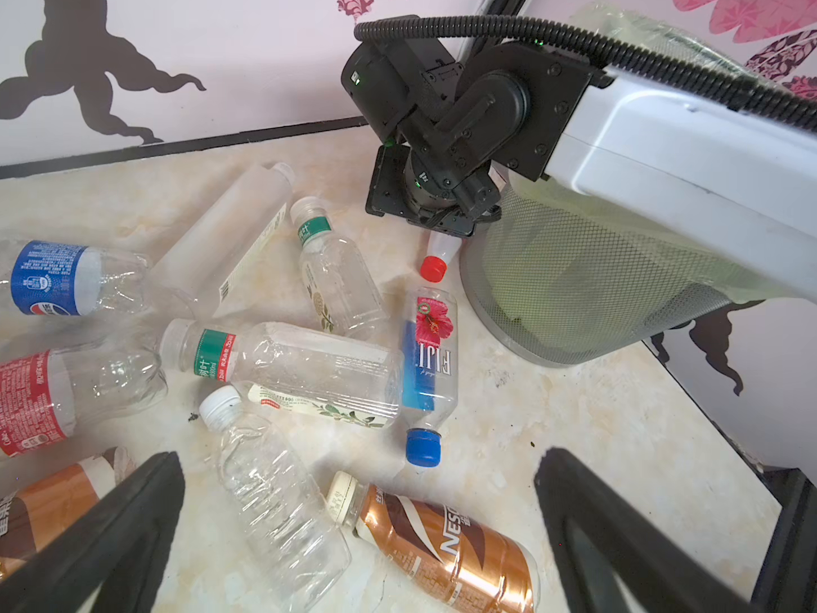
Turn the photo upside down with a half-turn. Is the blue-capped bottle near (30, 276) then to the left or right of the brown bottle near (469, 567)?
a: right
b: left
a
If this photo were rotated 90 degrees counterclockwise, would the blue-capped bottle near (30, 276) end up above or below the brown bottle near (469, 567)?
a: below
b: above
a
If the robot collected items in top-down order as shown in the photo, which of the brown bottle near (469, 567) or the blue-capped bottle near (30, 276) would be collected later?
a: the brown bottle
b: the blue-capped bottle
a
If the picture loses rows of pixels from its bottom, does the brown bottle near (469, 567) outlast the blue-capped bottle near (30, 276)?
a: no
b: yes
a
